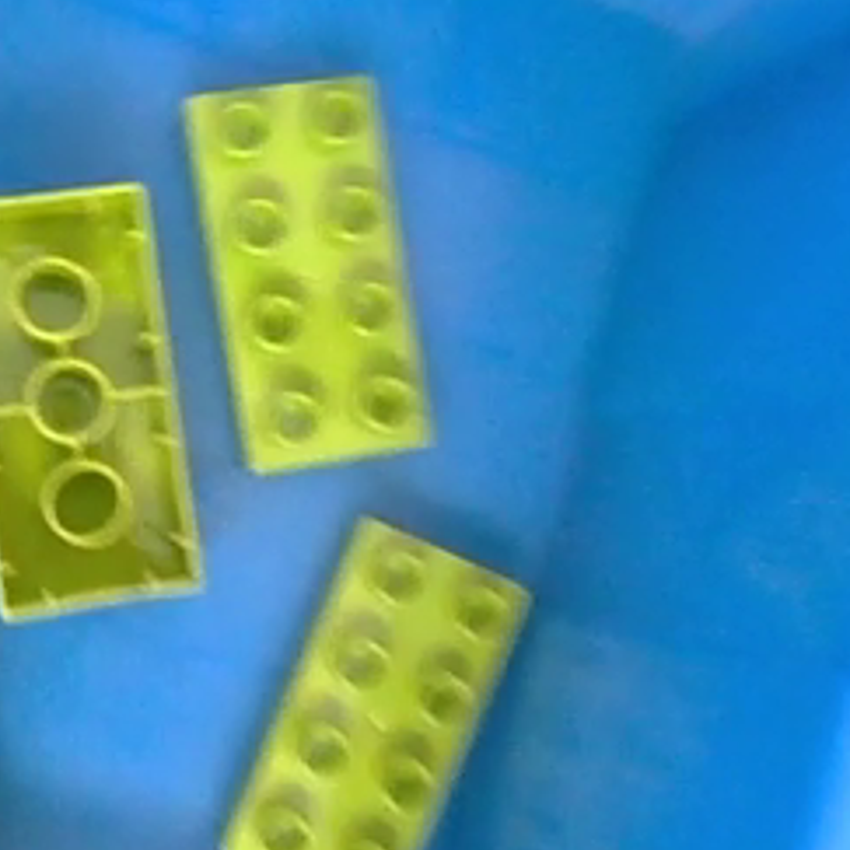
(1) Which way should the lime green lego at (288, 159) slide to reach the farther side edge of the photo, left or right?
Solution: Right
(2) Would a gripper entering from the right border of the photo reach the lime green lego at (288, 159) sooner than one entering from the left border?
Solution: No
(3) If a crop mistakenly cut the part of the blue bin at (802, 50) out of the photo, which half was removed, right or left?
Solution: Right
